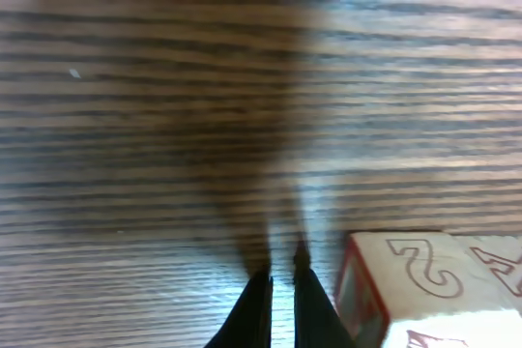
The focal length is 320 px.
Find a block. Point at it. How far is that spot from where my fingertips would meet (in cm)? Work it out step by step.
Where the fingertips would meet: pixel (276, 285), depth ≈ 9.5 cm
Block: pixel (420, 300), depth ≈ 7.0 cm
Ahead = object depth - fingertip depth = 7.0 - 9.5 = -2.5 cm
Right of the fingertips ≈ 3.2 cm
Down from the fingertips ≈ -0.6 cm
Straight-line distance = √(ahead² + right² + down²) = √((-2.5)² + 3.2² + (-0.6)²) = 4.1 cm
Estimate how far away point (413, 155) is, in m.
0.081
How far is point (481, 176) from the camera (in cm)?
8.6
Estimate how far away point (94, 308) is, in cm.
9.5
